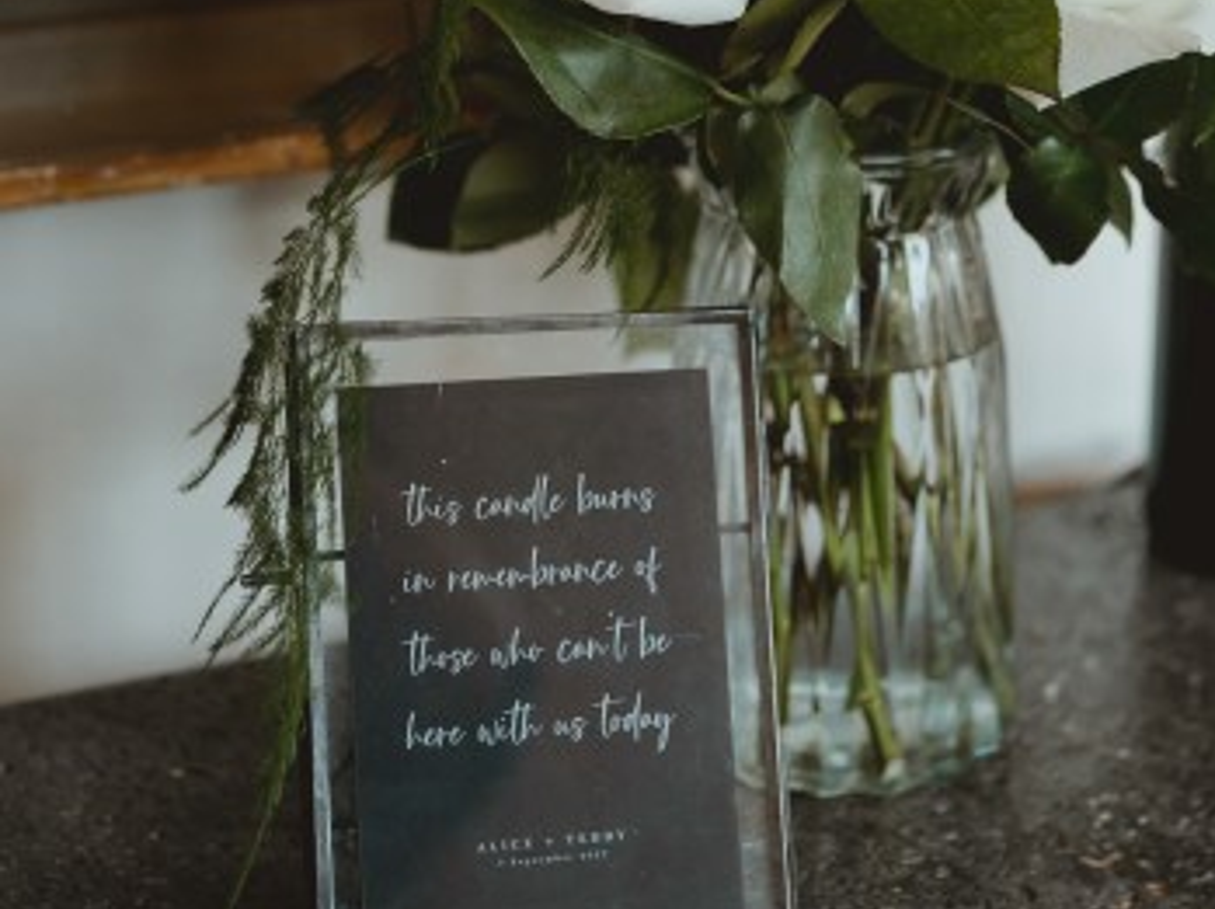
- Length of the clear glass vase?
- The maximum extent of the clear glass vase is roughly 17.5 centimeters.
